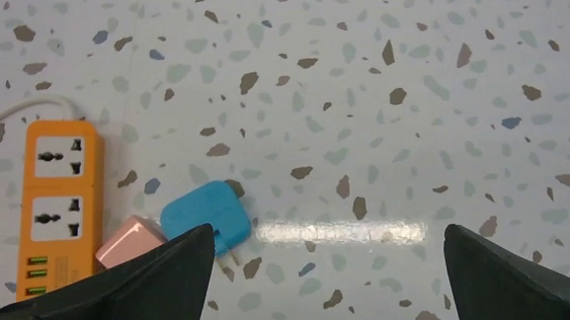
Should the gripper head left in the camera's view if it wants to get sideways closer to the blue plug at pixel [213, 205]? Yes.
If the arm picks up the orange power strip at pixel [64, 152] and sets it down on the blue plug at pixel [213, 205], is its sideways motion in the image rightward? Yes.
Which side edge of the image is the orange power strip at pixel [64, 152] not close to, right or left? Right.
